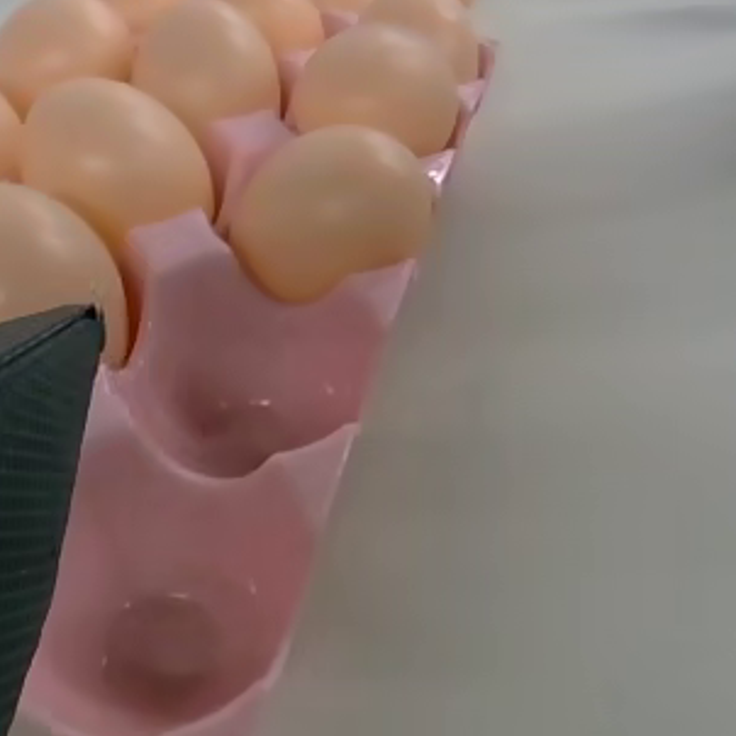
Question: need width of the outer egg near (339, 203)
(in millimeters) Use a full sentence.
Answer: The estimated width of the outer egg near (339, 203) is 39 millimeters.

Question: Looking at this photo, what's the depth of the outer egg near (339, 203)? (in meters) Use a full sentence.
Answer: The outer egg near (339, 203) appears at a camera distance of 0.176 meters.

